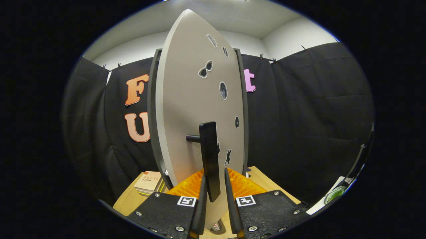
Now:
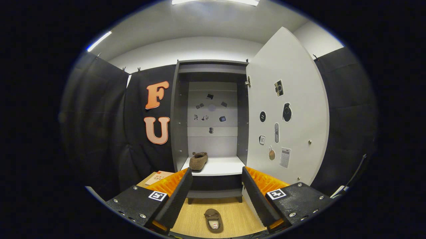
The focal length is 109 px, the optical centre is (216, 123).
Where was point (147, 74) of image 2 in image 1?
[127, 69]
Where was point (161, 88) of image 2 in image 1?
[141, 82]
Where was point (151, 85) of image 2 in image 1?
[131, 80]
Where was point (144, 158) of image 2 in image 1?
[130, 158]
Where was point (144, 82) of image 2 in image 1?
[124, 77]
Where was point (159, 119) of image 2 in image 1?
[140, 114]
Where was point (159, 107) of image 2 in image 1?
[140, 101]
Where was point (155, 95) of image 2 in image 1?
[135, 89]
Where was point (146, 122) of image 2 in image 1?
[127, 120]
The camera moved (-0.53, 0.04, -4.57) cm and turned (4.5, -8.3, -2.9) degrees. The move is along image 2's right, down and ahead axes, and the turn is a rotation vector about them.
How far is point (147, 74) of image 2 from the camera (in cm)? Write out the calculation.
Match in image 1: (127, 69)
Lens distortion: too large to triangulate
Estimated depth ≈ 82.7 cm
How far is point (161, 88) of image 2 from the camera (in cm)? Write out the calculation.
Match in image 1: (141, 82)
Lens distortion: too large to triangulate
Estimated depth ≈ 82.7 cm
